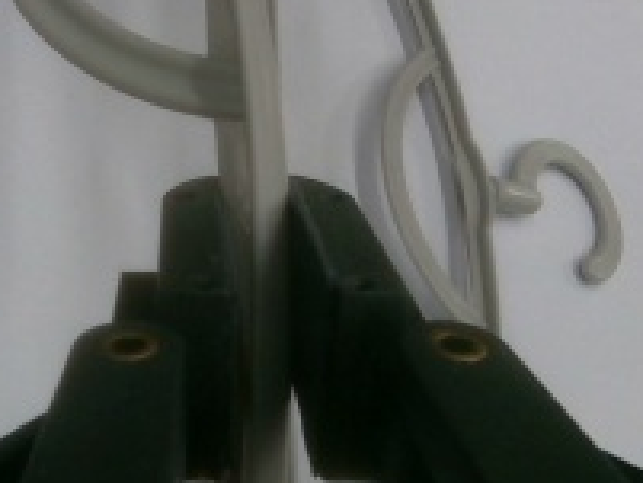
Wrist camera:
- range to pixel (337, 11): 29 cm.
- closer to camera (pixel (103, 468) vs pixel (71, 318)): Pixel (103, 468).
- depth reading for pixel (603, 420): 30 cm.
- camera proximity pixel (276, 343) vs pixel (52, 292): Pixel (276, 343).
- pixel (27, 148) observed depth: 20 cm.
